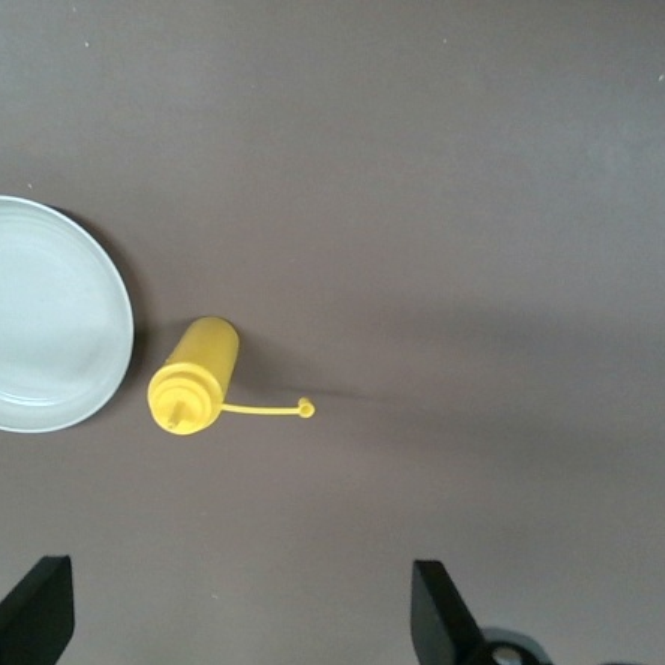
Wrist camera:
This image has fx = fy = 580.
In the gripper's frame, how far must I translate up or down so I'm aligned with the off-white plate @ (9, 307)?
6.7cm up
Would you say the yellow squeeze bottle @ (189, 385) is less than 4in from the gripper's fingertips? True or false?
False
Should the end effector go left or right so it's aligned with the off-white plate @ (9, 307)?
Left
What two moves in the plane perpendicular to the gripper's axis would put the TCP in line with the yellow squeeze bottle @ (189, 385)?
4.6cm to the left, 2.3cm up
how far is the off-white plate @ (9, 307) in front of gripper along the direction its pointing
33.3cm
